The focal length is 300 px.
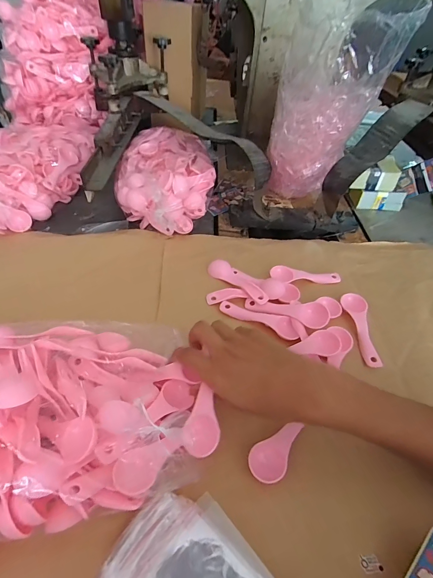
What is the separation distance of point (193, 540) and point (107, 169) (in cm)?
53.7

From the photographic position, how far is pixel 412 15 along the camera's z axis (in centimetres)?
32.9

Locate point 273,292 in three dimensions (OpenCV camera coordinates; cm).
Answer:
(8.1, 0.5, 42.8)

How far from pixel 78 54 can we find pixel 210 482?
85.1cm

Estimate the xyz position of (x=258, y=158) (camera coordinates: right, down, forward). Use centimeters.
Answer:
(7.5, -23.2, 53.8)

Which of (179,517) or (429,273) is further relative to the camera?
(429,273)

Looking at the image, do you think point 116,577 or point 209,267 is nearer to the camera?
point 116,577

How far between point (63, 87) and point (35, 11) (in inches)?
5.30

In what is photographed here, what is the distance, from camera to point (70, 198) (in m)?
0.573

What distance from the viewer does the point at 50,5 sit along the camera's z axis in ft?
2.083

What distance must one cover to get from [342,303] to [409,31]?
1.068 ft

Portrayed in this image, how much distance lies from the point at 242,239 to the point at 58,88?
1.937 ft

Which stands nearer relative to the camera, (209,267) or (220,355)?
(220,355)

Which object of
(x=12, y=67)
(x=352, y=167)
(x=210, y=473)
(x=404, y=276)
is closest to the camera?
(x=210, y=473)

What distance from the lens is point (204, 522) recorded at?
0.841ft

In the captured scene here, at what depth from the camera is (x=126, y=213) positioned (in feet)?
1.744

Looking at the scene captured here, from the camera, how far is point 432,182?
613mm

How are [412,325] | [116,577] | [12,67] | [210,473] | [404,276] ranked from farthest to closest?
[12,67] > [404,276] > [412,325] > [210,473] > [116,577]

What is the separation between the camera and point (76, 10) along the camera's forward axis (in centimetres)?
63.3

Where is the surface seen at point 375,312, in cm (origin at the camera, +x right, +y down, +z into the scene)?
(22.9, 3.3, 43.4)

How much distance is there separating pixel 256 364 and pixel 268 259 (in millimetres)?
283

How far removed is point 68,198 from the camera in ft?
1.872

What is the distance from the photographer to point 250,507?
0.289m
